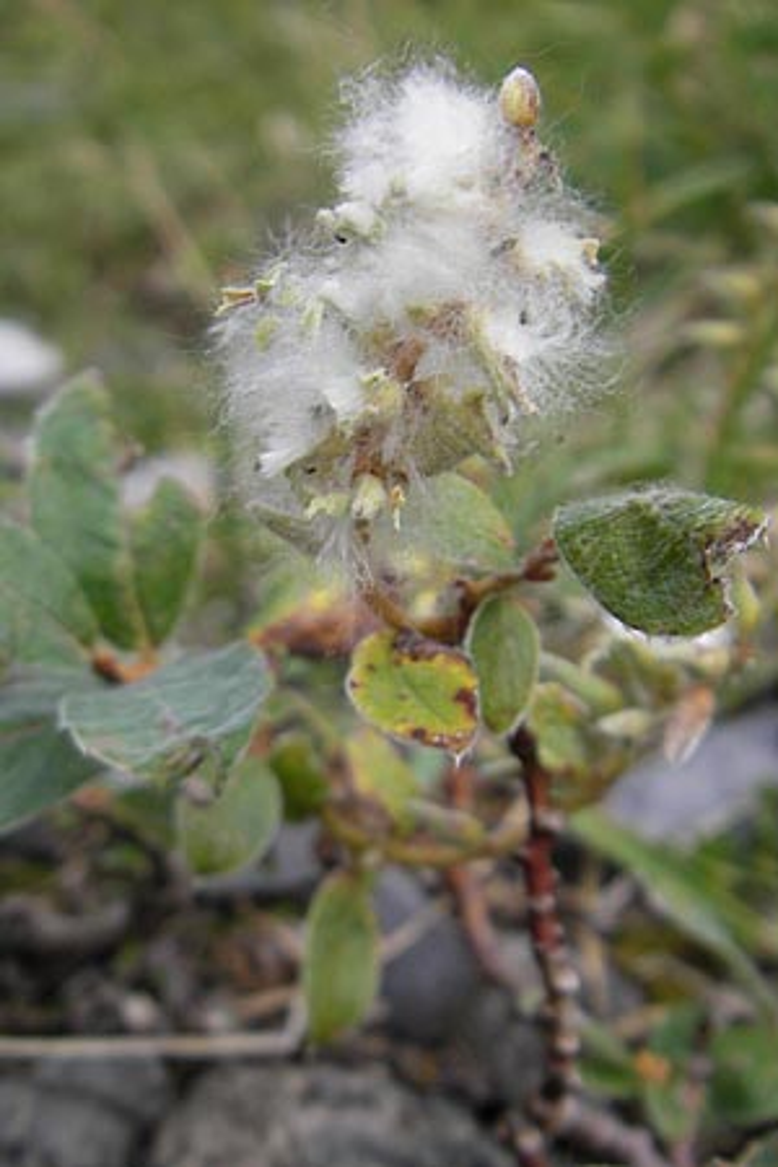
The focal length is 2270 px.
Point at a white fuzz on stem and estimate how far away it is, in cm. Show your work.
Location: (411, 307)
Edge pixels: (302, 519), (530, 73)
Apparent size = sqrt((530 - 302)^2 + (519 - 73)^2) = 501 px
True size ≈ 3.4 cm
Depth = focal length * true size / apparent size = 2270 * 3.4 / 501 = 15.4 cm
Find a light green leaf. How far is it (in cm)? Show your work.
Location: (84, 504)
Edge pixels: (60, 392), (120, 647)
Apparent size = sqrt((120 - 60)^2 + (647 - 392)^2) = 262 px
True size ≈ 2.3 cm
Depth = focal length * true size / apparent size = 2270 * 2.3 / 262 = 19.9 cm
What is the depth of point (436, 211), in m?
0.15
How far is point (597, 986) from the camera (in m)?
0.22
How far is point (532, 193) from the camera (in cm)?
15.4
